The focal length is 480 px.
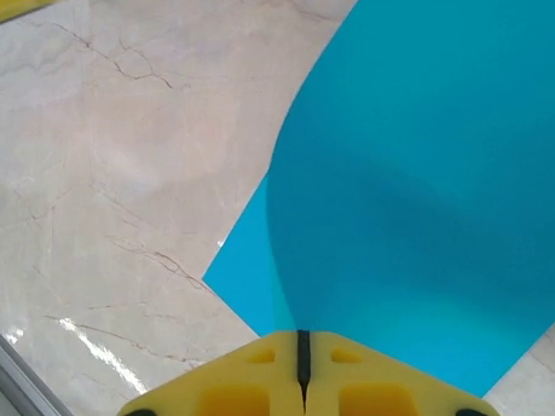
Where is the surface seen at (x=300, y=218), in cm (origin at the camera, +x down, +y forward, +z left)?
(0.3, 16.2, -0.8)

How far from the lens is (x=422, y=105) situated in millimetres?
139

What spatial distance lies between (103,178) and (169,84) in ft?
0.17

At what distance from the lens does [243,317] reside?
0.579 ft

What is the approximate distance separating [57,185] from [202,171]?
0.08 meters

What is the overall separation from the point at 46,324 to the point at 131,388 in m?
0.06

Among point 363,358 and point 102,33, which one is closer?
point 363,358

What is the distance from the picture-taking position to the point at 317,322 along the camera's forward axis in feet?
0.53

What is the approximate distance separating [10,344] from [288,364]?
0.22 meters

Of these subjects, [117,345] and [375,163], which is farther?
[117,345]

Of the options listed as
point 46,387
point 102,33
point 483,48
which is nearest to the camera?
point 483,48

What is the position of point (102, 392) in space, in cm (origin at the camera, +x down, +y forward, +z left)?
(8.0, 21.5, 7.6)

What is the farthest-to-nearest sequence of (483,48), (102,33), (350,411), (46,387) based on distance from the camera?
1. (46,387)
2. (102,33)
3. (483,48)
4. (350,411)

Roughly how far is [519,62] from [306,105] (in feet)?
0.22

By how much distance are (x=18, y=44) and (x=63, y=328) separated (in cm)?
13.7

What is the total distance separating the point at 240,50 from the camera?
0.17m

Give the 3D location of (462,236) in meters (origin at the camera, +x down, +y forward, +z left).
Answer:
(0.008, 0.137, -0.054)

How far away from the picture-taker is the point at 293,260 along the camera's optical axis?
0.17m

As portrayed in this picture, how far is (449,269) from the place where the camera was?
139 mm

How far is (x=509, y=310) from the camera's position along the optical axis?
0.13 meters

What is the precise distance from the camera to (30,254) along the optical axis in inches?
9.19

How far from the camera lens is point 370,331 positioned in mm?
152

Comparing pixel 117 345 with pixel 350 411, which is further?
pixel 117 345
